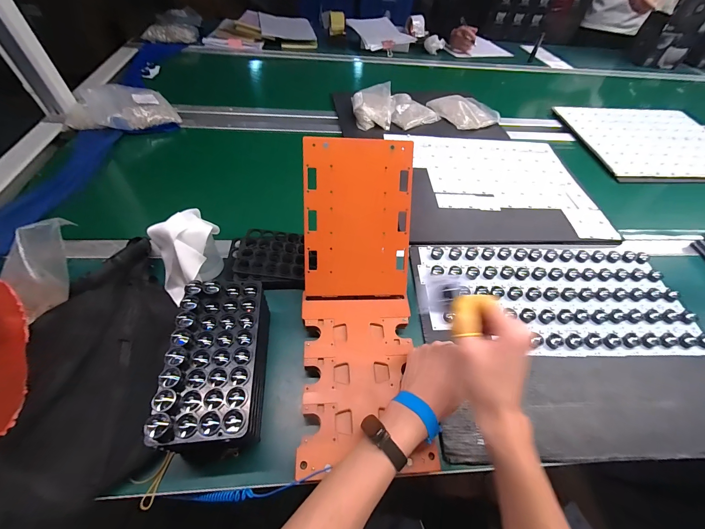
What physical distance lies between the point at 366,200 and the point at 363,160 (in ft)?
0.19

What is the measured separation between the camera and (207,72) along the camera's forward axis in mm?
1179

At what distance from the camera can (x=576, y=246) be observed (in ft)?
2.01

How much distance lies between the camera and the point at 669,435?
0.42 meters

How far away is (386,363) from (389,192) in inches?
9.82

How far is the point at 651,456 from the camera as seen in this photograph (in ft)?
1.30

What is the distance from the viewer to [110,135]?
2.362 ft

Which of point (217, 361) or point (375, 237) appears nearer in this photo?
point (217, 361)

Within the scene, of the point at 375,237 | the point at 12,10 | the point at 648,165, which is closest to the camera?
the point at 375,237

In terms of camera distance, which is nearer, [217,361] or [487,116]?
[217,361]

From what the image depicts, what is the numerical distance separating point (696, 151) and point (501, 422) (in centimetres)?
115.0

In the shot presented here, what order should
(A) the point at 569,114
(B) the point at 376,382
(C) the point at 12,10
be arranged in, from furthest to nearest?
1. (A) the point at 569,114
2. (C) the point at 12,10
3. (B) the point at 376,382

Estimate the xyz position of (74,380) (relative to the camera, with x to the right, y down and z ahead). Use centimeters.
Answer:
(-35.7, 14.9, 38.3)

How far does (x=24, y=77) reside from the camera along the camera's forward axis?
730mm

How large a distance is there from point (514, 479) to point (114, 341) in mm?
516

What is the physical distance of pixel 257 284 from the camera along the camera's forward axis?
1.361ft

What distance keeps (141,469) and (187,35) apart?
4.405 feet

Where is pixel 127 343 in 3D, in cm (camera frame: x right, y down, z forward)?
(-31.6, 11.1, 41.9)

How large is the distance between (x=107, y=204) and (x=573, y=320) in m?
1.00

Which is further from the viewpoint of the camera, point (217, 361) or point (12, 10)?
point (12, 10)

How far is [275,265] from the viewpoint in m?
0.51

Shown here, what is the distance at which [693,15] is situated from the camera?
117.0 centimetres

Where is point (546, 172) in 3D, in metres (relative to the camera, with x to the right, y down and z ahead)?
(0.488, -0.232, 0.753)
